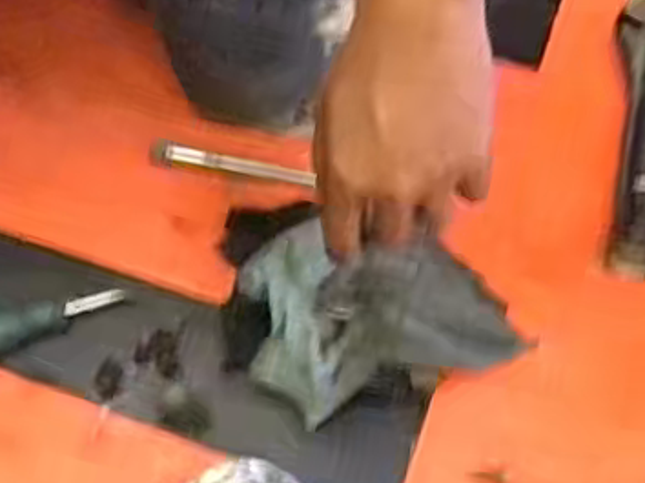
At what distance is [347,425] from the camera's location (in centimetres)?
67.4

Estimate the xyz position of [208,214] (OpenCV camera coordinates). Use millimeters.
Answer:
(-84, -20, 782)

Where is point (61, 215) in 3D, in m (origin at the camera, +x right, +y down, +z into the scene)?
(-0.191, -0.019, 0.769)

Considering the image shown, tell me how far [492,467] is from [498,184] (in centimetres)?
23.4

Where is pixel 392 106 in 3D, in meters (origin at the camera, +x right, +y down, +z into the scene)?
(0.032, -0.062, 0.491)

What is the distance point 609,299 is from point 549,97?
20.2 cm

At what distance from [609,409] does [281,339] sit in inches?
8.70

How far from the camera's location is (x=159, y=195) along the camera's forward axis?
31.25 inches

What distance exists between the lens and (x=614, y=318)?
0.747 m

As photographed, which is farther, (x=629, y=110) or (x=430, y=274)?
(x=629, y=110)

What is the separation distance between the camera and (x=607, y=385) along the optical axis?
0.712 m

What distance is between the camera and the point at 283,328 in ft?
2.163

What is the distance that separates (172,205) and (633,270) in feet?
1.106

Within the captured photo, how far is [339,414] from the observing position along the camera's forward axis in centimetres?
66.1

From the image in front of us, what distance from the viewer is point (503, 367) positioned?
0.712 metres

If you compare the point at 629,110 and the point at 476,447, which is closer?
the point at 476,447

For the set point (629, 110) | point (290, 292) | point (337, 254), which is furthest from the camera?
point (629, 110)

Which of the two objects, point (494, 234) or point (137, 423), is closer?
point (137, 423)

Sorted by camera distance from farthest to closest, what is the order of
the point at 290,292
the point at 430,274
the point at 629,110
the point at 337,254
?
1. the point at 629,110
2. the point at 430,274
3. the point at 290,292
4. the point at 337,254

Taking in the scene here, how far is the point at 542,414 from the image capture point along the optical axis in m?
0.693

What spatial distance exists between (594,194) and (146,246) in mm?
335

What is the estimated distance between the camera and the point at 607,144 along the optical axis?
0.835m

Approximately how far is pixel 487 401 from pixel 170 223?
10.25 inches
